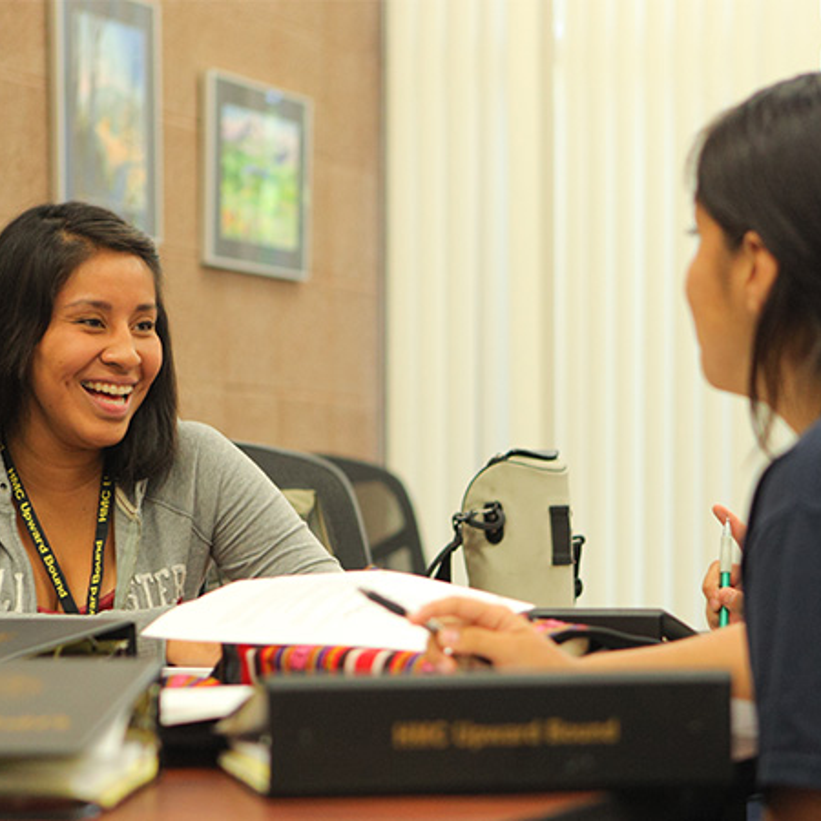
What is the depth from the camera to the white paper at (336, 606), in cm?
123.4
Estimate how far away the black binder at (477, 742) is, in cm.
86.5
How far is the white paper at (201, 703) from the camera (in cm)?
107.7
